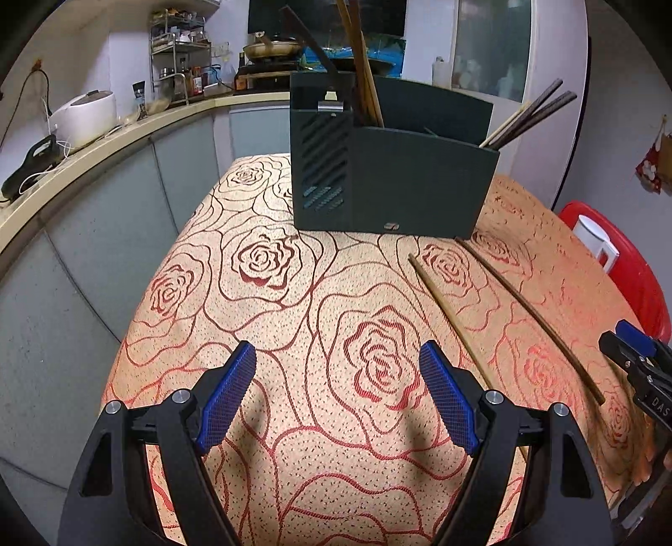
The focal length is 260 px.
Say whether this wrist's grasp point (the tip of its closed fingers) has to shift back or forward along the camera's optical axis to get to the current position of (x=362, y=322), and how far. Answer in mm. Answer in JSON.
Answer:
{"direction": "forward", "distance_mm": 58}

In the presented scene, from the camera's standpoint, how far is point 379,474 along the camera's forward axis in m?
0.111

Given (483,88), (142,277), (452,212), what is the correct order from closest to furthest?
(452,212)
(142,277)
(483,88)

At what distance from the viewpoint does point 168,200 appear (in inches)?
26.94

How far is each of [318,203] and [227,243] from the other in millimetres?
104

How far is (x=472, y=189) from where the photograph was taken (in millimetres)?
232

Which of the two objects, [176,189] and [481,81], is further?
[481,81]

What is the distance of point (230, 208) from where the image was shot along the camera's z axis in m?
0.306

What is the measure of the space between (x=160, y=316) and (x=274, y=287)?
103 mm

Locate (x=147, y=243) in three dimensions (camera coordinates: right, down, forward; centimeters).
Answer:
(-54.3, -10.2, 60.0)

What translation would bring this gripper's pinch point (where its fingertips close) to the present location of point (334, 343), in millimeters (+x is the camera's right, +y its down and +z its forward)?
(0, 10, 44)

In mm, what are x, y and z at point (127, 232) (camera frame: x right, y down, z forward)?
(-540, -121, 506)

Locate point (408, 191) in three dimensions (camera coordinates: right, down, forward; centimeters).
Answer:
(7.2, -8.6, 23.8)

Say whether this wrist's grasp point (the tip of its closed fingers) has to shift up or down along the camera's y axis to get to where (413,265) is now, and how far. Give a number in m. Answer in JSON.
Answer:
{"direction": "up", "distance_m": 0.047}

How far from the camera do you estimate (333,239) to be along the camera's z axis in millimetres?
264

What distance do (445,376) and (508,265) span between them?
0.232m

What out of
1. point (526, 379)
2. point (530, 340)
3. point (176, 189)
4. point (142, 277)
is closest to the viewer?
point (526, 379)

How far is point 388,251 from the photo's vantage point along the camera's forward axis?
0.829 feet

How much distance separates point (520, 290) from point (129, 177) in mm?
818

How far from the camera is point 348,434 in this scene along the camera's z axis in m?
0.129

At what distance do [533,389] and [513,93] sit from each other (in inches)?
42.70

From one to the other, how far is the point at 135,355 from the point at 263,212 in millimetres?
213

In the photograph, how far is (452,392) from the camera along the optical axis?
0.079m

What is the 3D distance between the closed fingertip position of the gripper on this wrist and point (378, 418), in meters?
0.055

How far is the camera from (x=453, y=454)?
0.116 m

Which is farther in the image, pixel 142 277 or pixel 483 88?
pixel 483 88

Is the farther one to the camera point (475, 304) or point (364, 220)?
point (364, 220)
